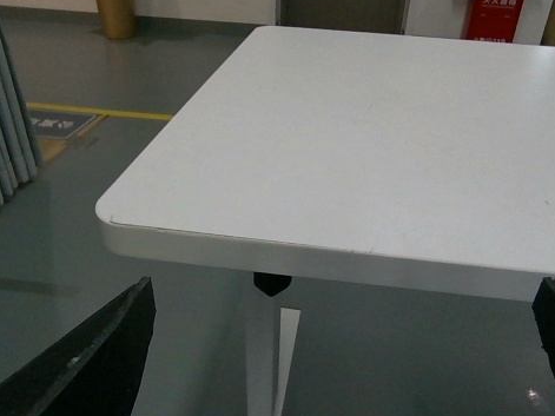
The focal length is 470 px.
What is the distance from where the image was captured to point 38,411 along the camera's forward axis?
0.215 ft

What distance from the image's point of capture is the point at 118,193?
0.344 meters

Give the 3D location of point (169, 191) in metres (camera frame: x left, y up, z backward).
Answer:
(0.079, 0.012, -0.348)

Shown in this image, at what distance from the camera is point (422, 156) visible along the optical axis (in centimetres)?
41.8

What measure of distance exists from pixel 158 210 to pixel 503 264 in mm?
229

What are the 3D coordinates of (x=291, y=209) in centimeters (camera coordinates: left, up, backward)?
(-1.0, -0.1, -33.3)

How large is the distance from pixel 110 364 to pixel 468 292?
26.4cm

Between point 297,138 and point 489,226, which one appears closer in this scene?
point 489,226

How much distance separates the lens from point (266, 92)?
54.4 centimetres

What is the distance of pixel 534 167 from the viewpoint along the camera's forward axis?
0.408 m

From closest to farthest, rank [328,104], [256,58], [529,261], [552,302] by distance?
[552,302]
[529,261]
[328,104]
[256,58]

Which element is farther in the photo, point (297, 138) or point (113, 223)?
point (297, 138)

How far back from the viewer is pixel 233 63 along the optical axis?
0.638 meters

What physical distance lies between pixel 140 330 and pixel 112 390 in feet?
0.045

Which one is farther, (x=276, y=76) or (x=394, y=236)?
(x=276, y=76)

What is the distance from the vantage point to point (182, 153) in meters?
0.403

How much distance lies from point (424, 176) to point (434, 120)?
0.443ft

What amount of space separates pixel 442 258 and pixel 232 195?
6.05 inches

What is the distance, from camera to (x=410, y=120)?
0.489m

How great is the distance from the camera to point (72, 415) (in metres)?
0.072

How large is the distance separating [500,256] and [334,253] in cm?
10.7

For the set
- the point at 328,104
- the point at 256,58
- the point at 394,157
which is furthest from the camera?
the point at 256,58

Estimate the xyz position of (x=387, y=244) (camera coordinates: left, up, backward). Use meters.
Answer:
(-0.071, -0.024, -0.302)
